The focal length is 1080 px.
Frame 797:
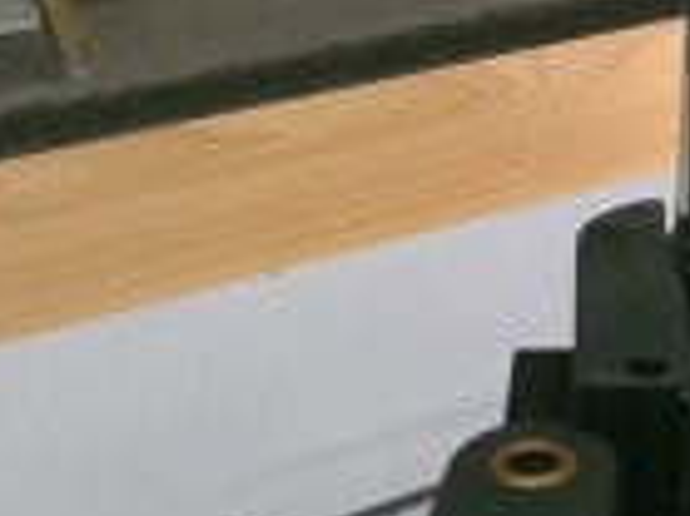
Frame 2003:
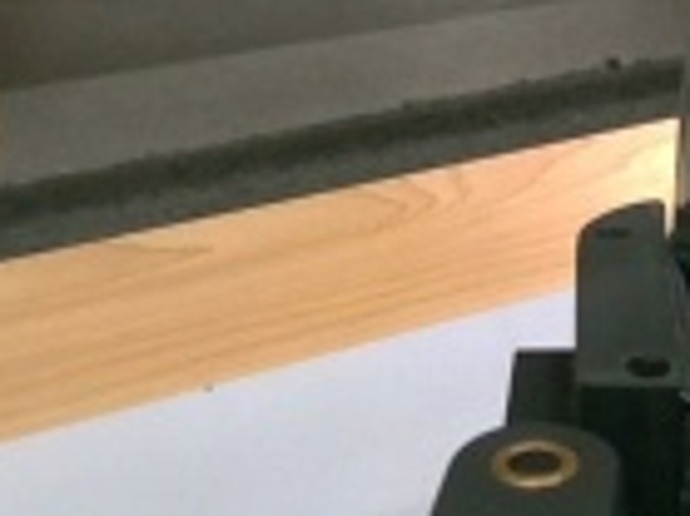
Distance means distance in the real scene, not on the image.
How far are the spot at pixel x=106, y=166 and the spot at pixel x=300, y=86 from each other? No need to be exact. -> 0.28m
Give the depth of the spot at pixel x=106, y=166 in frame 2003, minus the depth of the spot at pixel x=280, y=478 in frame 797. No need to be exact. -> 1.16m
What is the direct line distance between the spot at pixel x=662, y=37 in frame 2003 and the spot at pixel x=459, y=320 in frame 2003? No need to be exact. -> 1.40m
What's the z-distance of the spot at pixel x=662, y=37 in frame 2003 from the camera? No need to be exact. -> 1.60m
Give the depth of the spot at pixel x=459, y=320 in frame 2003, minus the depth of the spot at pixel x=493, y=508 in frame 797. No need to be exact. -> 0.26m
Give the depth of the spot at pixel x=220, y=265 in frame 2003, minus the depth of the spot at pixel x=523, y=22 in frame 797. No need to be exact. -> -1.02m
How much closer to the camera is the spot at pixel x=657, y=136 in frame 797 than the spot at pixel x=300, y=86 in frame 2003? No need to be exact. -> 1.18m
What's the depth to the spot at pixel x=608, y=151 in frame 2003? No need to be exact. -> 0.42m
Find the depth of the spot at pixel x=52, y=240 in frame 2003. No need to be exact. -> 1.32m
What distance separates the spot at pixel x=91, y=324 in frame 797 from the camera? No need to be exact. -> 0.29m
